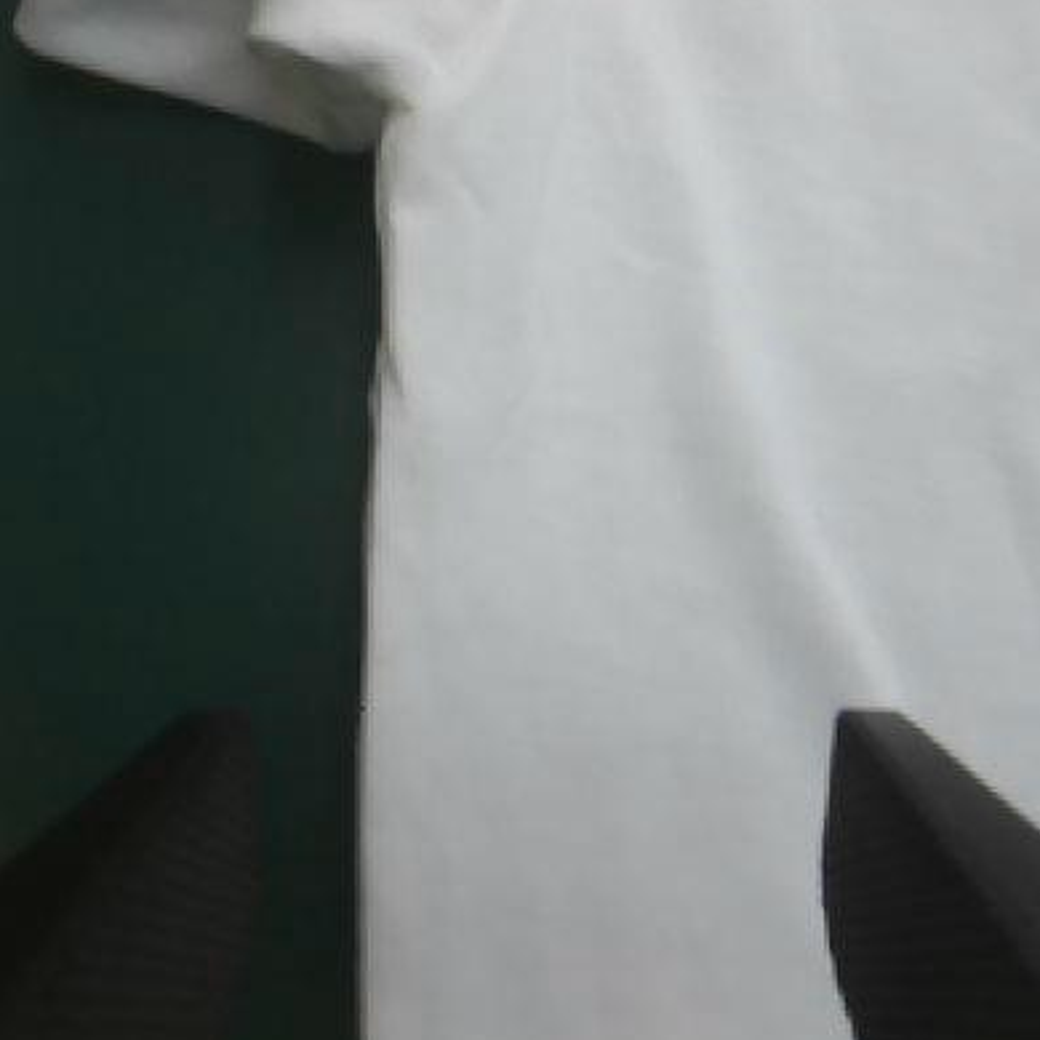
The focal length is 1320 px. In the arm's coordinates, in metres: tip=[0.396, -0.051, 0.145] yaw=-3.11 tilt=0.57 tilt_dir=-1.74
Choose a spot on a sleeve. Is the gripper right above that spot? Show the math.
Sleeve: at (302, 9)
Going straight down, the gripper lands at: (491, 773)
Gap right in the image ≈ -0.026 m
Gap up in the image ≈ 0.106 m
Image right, in the arm's axes = (cos(yaw), sin(yaw)) = (cos(-3.11), sin(-3.11)) = (-1.000, -0.032)
Image up, in the arm's axes = (-sin(yaw), cos(yaw)) = (0.032, -1.000)
Move = gap right · image right + gap up · image up = -0.026 · (-1.000, -0.032) + 0.106 · (0.032, -1.000) = (0.029, -0.105) m
Target = tip + move = (0.396, -0.051) + (0.029, -0.105) = (0.425, -0.156) m
Distance to move = √(0.029² + (-0.105)²) = 0.109 m
Lined up (within 0.02 m)? 0.109 ≥ 0.02, so no
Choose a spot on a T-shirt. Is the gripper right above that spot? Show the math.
T-shirt: at (897, 262)
Going straight down, the gripper lands at: (491, 773)
Gap right in the image ≈ 0.067 m
Gap up in the image ≈ 0.077 m
Image right, in the arm's axes = (cos(yaw), sin(yaw)) = (cos(-3.11), sin(-3.11)) = (-1.000, -0.032)
Image up, in the arm's axes = (-sin(yaw), cos(yaw)) = (0.032, -1.000)
Move = gap right · image right + gap up · image up = 0.067 · (-1.000, -0.032) + 0.077 · (0.032, -1.000) = (-0.065, -0.079) m
Target = tip + move = (0.396, -0.051) + (-0.065, -0.079) = (0.331, -0.130) m
Distance to move = √((-0.065)² + (-0.079)²) = 0.102 m
Lined up (within 0.02 m)? 0.102 ≥ 0.02, so no
